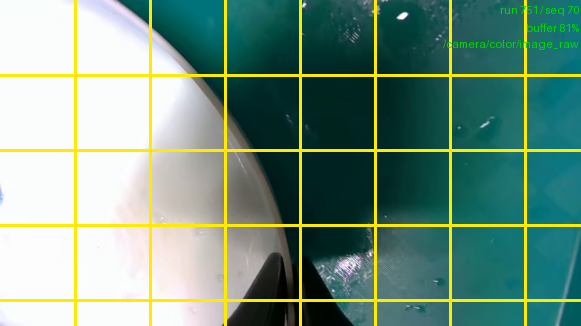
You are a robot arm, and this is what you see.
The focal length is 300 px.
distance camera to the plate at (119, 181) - 10.2 centimetres
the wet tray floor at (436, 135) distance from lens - 8.2 centimetres
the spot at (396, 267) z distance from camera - 9.6 centimetres
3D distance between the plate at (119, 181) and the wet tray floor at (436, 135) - 10.3 centimetres
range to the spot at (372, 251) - 9.6 centimetres
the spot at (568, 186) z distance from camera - 7.9 centimetres
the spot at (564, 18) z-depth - 6.9 centimetres
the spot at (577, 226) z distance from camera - 8.2 centimetres
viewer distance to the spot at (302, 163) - 9.1 centimetres
